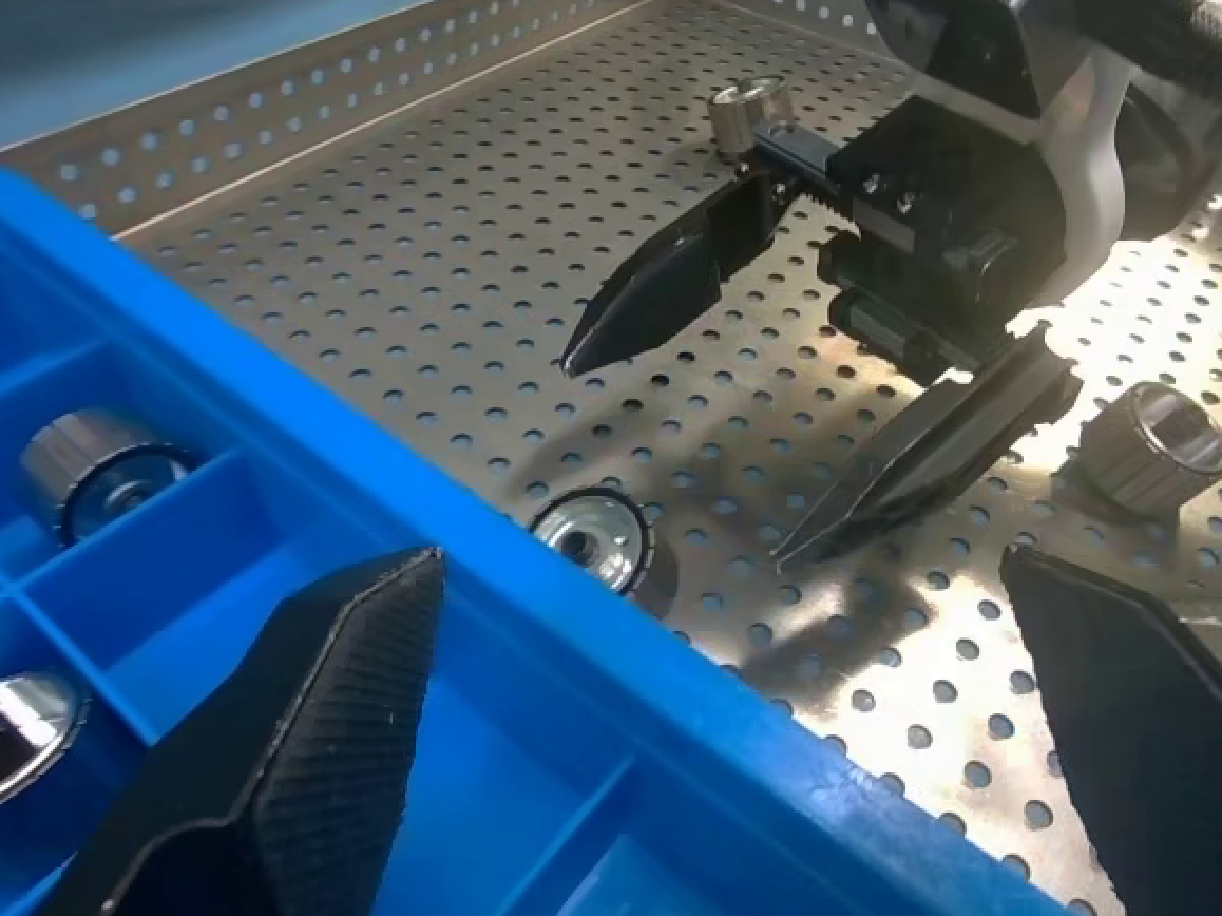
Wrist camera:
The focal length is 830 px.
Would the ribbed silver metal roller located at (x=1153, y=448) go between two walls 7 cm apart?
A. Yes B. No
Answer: A
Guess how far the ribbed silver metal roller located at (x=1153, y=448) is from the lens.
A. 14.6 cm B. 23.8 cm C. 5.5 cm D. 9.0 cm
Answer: B
